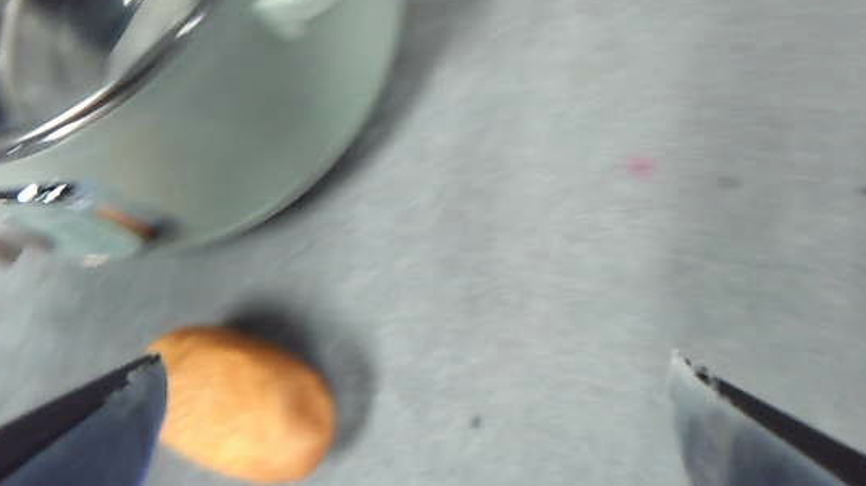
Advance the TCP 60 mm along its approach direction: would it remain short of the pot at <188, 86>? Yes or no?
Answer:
yes
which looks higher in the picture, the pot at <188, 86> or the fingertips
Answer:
The pot at <188, 86> is higher in the picture.
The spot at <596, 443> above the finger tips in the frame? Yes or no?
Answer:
No.
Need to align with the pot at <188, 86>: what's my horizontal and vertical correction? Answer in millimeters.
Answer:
Translate 84 mm to the left and 29 mm up.
